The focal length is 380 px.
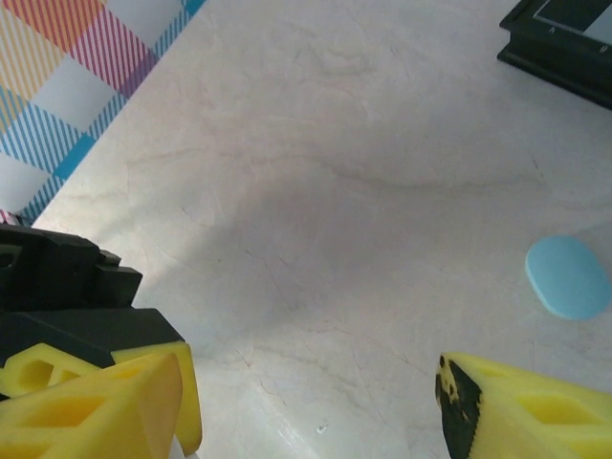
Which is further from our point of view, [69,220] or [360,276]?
[69,220]

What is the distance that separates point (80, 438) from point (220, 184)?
39.7 centimetres

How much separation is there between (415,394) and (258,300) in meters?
0.17

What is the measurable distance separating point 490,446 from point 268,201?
0.35 meters

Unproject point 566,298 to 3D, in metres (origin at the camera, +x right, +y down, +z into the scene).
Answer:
(0.179, 0.046, 0.252)

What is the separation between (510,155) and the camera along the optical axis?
0.32 m

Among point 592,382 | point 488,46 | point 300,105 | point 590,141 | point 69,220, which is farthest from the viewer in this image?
point 69,220

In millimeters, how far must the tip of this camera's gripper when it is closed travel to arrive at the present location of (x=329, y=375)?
249

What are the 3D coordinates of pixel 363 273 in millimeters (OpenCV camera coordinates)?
(56, 38, 339)

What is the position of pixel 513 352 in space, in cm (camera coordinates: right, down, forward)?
(15.7, 9.0, 27.5)

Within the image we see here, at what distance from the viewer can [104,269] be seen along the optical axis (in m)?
0.16

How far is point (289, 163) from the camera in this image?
1.341 ft

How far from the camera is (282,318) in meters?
0.36

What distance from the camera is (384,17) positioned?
0.42 m

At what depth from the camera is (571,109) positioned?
1.015ft

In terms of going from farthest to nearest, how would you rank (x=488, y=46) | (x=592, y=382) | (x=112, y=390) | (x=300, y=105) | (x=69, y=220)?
(x=69, y=220), (x=300, y=105), (x=488, y=46), (x=592, y=382), (x=112, y=390)

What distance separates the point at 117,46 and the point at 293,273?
470mm

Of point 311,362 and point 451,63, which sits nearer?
point 311,362

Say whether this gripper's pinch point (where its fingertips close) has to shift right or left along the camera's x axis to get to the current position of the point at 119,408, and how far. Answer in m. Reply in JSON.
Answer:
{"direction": "left", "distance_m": 0.034}

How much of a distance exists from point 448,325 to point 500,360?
0.142ft

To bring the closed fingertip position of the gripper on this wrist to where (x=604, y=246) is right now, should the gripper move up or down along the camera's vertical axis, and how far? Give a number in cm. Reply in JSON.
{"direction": "up", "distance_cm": 2.4}

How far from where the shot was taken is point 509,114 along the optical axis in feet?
1.08

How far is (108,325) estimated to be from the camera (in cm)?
13.3

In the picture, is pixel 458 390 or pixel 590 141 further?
pixel 590 141

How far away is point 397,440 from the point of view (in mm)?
289

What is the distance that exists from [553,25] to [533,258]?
0.19 m

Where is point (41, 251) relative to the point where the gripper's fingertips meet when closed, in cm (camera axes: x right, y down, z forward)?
(-10.3, -2.7, 5.3)
